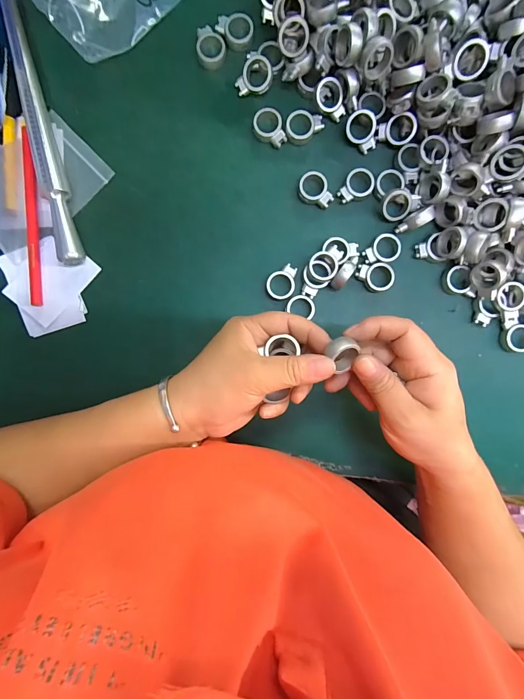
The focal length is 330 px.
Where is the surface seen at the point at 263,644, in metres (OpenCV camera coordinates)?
(0.001, 0.130, 0.144)

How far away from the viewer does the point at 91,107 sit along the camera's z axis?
0.986 feet

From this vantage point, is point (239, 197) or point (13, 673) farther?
point (239, 197)

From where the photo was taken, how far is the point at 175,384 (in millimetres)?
223

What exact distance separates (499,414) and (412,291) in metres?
0.145

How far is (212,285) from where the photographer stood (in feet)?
1.001

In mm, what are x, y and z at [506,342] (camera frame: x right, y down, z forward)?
(225, -6, 301)

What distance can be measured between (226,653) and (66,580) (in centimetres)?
6.6

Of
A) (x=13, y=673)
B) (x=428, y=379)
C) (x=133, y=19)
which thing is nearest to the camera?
(x=13, y=673)

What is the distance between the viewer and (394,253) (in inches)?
11.72

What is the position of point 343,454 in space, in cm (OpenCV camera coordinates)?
(7.8, 10.0, 31.0)

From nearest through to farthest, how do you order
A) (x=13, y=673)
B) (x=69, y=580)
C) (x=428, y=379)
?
(x=13, y=673) < (x=69, y=580) < (x=428, y=379)

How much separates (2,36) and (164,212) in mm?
196

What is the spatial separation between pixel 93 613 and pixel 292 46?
410 mm

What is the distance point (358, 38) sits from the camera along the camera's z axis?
25.7 cm

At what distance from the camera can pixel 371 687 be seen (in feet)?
0.438

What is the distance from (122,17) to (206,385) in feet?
1.110

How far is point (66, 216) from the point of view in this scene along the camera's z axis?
292 mm

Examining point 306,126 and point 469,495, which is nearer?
point 469,495

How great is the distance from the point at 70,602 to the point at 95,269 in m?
0.266

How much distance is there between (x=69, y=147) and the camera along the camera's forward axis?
0.299 m

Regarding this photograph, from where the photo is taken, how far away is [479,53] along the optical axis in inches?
10.50

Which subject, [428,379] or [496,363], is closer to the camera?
[428,379]
